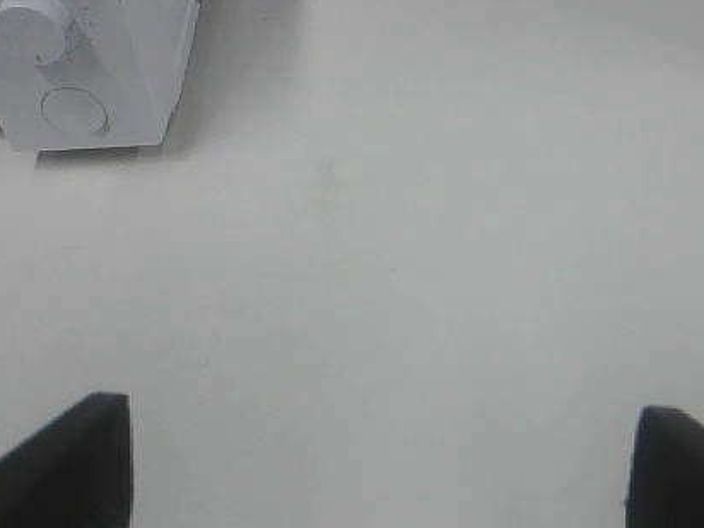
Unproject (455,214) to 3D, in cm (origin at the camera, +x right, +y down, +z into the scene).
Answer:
(5.9, -2.9, 48.7)

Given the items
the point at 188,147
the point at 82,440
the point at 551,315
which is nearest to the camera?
the point at 82,440

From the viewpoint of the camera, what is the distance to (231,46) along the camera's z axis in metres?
0.62

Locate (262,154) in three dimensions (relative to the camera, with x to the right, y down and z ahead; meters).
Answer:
(-0.056, -0.069, 0.535)

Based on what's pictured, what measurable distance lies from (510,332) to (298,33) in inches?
12.12

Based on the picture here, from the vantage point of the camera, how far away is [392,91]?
571mm

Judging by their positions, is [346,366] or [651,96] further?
[651,96]

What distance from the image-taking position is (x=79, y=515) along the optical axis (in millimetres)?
97

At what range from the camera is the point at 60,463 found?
0.09 meters

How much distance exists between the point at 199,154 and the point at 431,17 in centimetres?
21.1

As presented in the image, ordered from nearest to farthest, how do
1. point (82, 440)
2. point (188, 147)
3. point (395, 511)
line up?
point (82, 440)
point (395, 511)
point (188, 147)

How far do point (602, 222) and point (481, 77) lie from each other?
15.4 cm

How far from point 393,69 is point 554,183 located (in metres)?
0.15

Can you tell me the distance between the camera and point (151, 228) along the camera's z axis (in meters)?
0.50

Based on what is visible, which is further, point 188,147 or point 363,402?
point 188,147

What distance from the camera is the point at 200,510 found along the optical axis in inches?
14.84

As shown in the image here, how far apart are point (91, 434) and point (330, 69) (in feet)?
1.69

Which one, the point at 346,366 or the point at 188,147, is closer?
the point at 346,366

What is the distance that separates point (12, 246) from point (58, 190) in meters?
0.05

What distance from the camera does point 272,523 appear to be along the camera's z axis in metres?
0.37

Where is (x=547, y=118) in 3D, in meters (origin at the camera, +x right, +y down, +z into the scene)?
(0.125, -0.093, 0.539)

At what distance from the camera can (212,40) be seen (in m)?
0.62

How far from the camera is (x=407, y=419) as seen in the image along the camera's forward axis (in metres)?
0.40
